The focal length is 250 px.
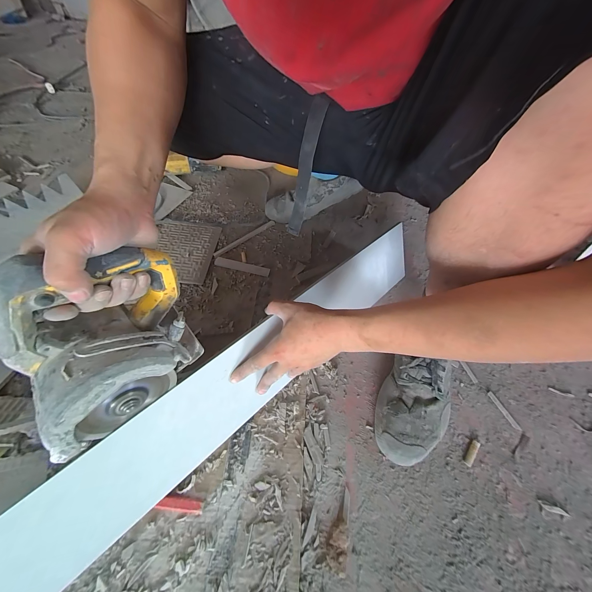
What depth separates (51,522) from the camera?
26.2cm

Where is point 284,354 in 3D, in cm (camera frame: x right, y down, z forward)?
(-1.4, 7.3, 31.5)

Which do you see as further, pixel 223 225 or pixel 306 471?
pixel 223 225

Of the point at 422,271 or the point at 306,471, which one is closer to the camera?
the point at 306,471

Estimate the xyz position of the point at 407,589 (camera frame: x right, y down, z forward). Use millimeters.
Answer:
(134, 355, 301)

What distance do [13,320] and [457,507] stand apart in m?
0.538

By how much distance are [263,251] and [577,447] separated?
0.643 meters

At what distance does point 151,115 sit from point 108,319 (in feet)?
0.699

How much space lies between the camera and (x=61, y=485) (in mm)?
256

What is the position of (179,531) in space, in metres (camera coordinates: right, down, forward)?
(-0.152, 0.306, 0.323)

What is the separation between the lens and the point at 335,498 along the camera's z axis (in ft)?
1.133

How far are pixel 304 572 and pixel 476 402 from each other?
0.351m

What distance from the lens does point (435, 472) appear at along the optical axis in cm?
36.3

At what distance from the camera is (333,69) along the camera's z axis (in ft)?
0.542

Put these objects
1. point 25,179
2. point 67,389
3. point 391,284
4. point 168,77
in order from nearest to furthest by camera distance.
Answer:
point 67,389, point 168,77, point 391,284, point 25,179

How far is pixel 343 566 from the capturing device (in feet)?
0.997

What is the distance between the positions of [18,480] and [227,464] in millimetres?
273

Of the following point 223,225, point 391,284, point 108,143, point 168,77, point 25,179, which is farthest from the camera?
point 25,179

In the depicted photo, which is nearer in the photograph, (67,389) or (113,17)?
(67,389)

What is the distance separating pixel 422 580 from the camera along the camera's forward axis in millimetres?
306

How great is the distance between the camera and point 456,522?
33.4 cm

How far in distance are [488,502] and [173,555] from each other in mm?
423

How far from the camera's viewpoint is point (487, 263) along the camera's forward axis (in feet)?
0.712
